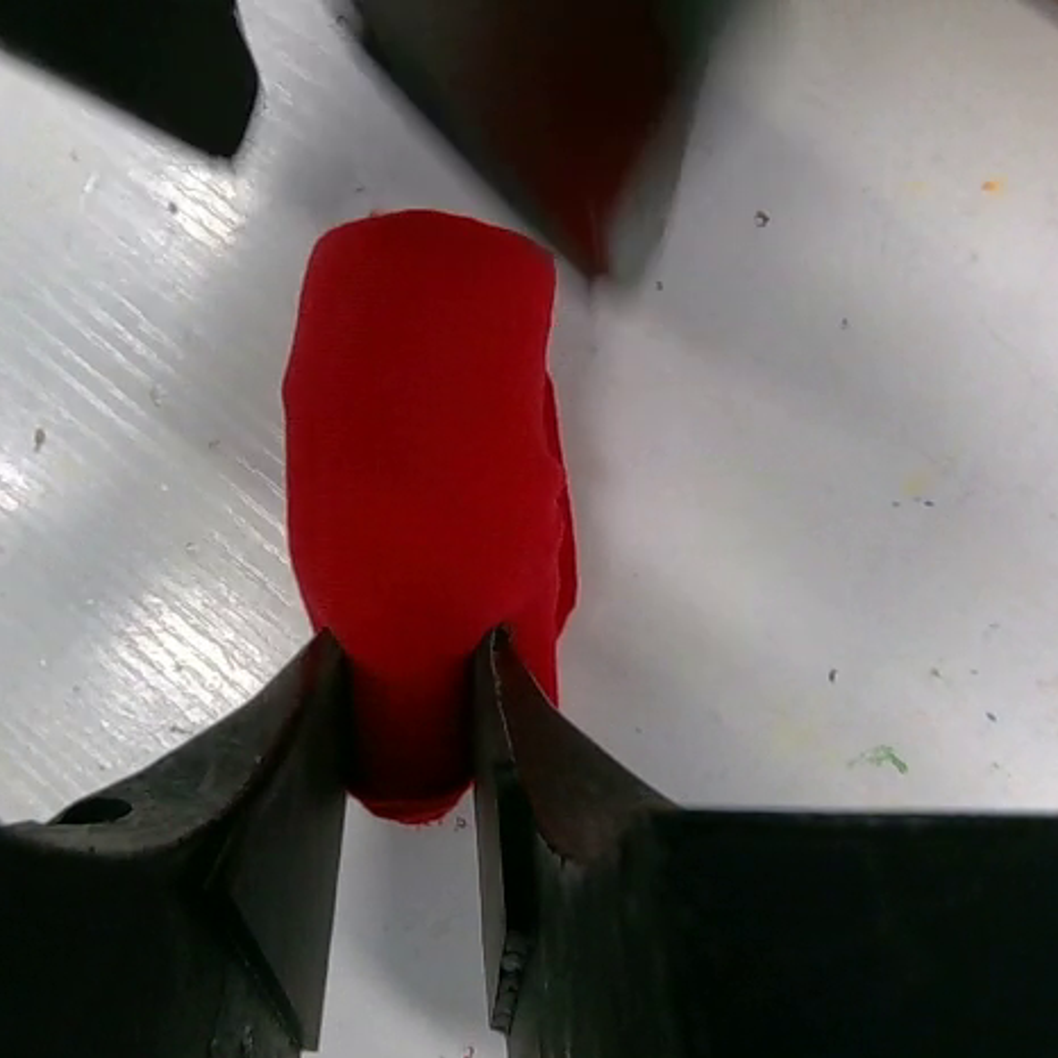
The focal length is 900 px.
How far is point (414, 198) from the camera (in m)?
0.167
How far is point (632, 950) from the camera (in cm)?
3.6
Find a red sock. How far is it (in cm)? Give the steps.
Position in the image: (430, 516)
Edge pixels: (407, 212), (451, 807)
Size in the image = √((451 − 407)² + (807 − 212)²) = 597 px
Real size ≈ 8.5 cm
Distance from the camera = focal length × real size / size in the image = 900 × 8.5 / 597 = 12.8 cm
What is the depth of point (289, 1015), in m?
0.089
